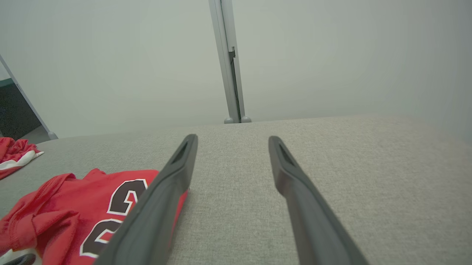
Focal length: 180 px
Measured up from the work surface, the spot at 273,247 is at 0.0 inches.
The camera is 7.2 inches above the work surface.
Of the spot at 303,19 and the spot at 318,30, the spot at 303,19 is higher.
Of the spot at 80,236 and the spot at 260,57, the spot at 260,57 is higher.
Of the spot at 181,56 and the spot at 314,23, the spot at 181,56 is lower.
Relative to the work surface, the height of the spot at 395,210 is 0.0 inches.
